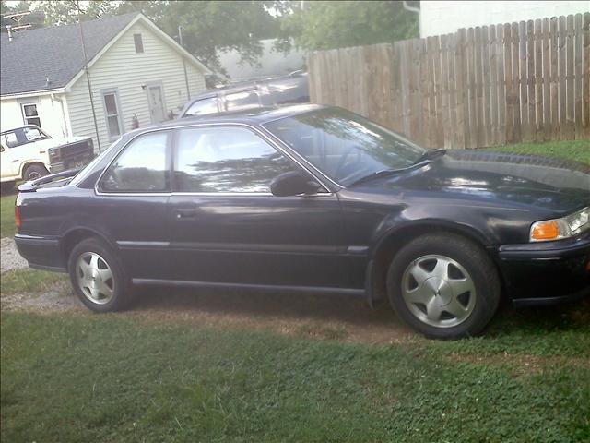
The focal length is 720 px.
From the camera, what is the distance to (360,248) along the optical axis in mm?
4801

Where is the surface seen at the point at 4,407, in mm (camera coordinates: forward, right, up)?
(4727, -1901, -1214)

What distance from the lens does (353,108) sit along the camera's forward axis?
9.02 meters

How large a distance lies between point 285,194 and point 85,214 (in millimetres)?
1968

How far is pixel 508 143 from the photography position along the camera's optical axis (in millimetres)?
8234

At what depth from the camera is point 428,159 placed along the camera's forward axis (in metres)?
5.50

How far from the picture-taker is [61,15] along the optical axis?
4.84 metres

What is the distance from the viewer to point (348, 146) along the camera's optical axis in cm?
539

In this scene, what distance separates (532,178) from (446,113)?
4.24 m

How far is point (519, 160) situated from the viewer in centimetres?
527

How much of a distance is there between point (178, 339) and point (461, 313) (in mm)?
2036

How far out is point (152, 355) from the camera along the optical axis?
4996 mm

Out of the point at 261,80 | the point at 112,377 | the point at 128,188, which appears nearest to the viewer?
the point at 112,377

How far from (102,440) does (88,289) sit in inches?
89.3

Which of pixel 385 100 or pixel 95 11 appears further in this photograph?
pixel 385 100

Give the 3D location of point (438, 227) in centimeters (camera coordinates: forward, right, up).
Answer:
(455, 90, -4)

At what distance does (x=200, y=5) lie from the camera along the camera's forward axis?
6.43 m

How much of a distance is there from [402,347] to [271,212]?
4.29 ft

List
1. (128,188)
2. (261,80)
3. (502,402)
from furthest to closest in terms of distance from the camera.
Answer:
(261,80)
(128,188)
(502,402)

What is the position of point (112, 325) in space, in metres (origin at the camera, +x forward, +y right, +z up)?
(5.75, -1.45, -0.82)

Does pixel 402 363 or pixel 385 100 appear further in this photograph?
pixel 385 100

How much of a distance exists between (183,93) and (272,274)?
206 cm

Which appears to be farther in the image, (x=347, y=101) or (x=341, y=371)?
(x=347, y=101)
